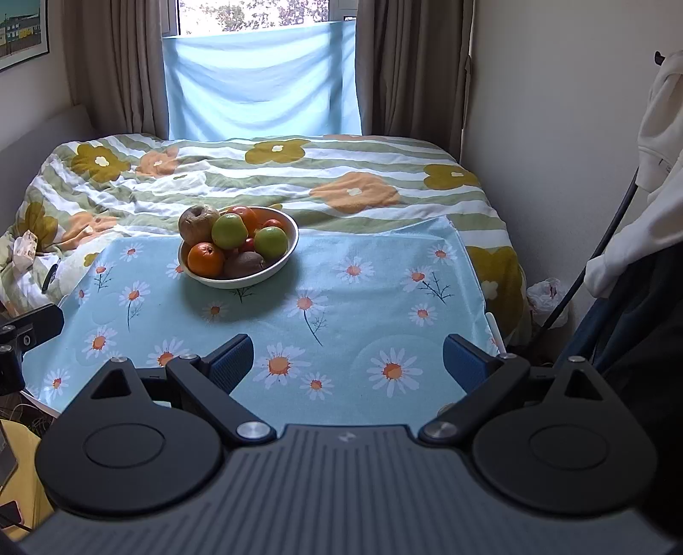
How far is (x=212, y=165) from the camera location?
3.862 ft

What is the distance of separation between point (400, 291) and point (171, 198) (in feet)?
3.14

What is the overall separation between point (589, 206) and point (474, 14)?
1100 mm

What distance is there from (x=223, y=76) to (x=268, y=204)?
104.7 centimetres

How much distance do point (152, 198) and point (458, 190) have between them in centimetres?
111.4

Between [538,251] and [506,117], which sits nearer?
[538,251]

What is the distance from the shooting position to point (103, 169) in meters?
1.07

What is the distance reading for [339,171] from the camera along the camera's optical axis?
3.774ft

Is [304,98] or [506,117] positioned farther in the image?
[304,98]

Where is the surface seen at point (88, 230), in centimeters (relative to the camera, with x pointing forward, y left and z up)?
(86.8, 93.0, 12.1)

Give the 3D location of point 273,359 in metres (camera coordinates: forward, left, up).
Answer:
(0.367, 0.088, -0.116)

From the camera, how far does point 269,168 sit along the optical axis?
1159 mm

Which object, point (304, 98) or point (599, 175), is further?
point (304, 98)

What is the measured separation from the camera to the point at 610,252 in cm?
26.8

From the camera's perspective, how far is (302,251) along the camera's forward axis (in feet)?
1.71

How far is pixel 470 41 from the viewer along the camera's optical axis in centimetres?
116.3

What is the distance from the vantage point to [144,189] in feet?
3.53
